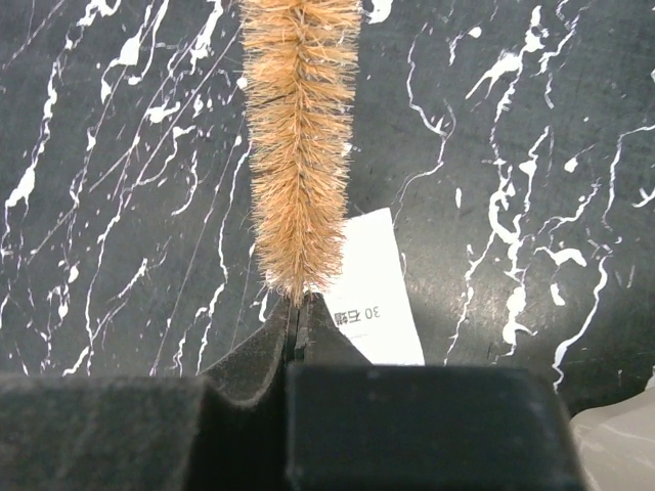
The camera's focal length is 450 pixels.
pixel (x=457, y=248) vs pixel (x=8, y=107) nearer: pixel (x=457, y=248)
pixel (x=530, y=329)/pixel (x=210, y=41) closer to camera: pixel (x=530, y=329)
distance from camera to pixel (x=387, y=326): 23.1 centimetres
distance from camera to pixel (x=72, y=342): 25.8 centimetres
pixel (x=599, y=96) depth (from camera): 23.2 centimetres
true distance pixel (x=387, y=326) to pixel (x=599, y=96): 16.4 centimetres
